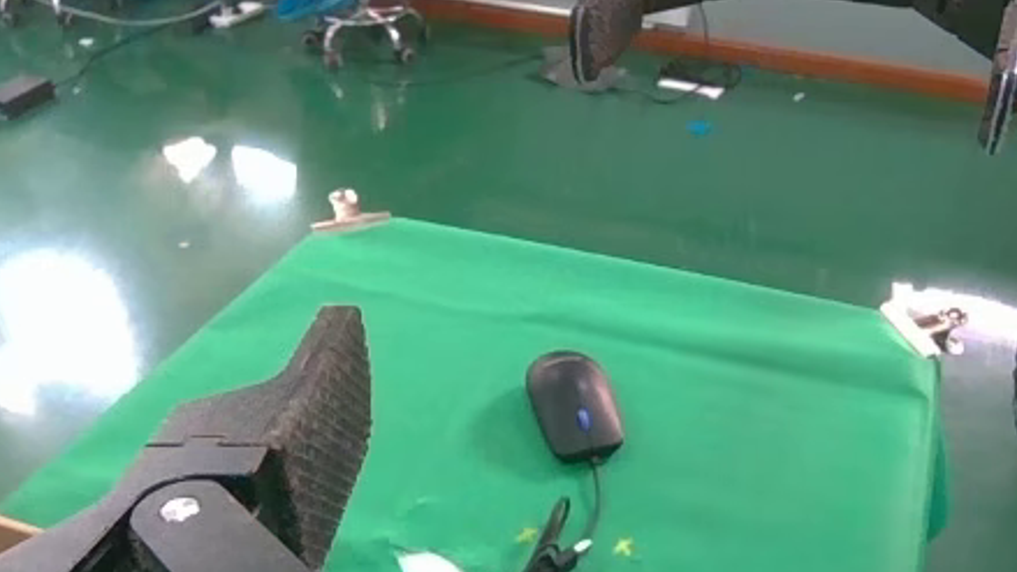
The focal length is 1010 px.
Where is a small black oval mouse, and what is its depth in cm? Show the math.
Pixel: (575, 404)
Endpoints: (557, 353), (594, 465)
Size in the image = sqrt((594 - 557)**2 + (465 - 353)**2) = 118 px
Real size ~ 9.0 cm
Distance from the camera = focal length * real size / size in the image = 1010 * 9.0 / 118 = 77.0 cm
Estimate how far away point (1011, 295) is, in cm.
216.3
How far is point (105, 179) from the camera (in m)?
2.464
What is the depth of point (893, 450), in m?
0.737
